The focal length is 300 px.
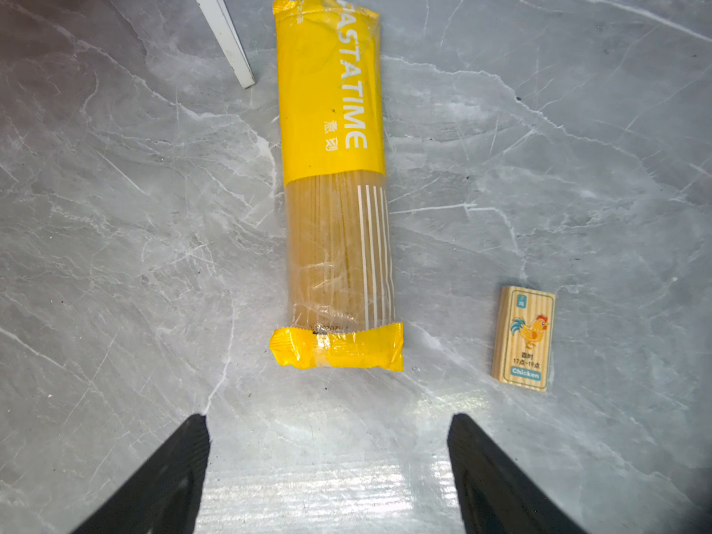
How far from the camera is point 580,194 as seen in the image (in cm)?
23.4

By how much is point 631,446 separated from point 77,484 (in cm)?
39.0

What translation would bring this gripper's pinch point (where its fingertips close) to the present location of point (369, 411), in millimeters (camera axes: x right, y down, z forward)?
(17, 48, 122)

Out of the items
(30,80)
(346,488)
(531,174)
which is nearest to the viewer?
(346,488)

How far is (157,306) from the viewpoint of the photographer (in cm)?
23.0

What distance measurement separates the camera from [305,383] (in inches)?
8.68

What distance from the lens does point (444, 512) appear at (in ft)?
0.685

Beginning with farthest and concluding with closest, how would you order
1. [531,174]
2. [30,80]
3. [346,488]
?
[30,80] → [531,174] → [346,488]

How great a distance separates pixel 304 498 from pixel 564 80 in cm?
35.3

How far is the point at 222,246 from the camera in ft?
0.771

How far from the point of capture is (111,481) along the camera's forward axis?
0.214 meters

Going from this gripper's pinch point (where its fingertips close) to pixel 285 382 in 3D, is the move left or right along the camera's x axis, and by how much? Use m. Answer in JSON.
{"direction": "left", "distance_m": 0.044}

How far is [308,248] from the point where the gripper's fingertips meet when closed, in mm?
123

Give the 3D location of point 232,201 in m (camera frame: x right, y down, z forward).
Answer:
(-0.103, -0.051, 0.240)

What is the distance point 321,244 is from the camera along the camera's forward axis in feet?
0.651

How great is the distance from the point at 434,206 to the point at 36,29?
41.9cm

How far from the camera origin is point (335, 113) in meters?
0.212

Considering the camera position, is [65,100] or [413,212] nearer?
[413,212]

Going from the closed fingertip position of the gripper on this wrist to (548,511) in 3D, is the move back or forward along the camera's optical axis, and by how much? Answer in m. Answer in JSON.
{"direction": "back", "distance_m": 0.030}

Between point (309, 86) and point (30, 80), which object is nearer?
point (309, 86)

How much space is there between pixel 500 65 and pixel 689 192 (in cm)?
16.0

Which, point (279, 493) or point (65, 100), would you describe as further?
point (65, 100)

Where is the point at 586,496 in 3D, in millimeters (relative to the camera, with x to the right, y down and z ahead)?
(147, 137, 209)

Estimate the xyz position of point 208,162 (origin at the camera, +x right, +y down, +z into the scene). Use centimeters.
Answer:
(-12.6, -8.4, 24.5)

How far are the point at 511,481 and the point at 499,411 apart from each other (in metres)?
0.165

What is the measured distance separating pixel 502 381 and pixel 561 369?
47 mm

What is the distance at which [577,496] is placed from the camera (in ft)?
0.685
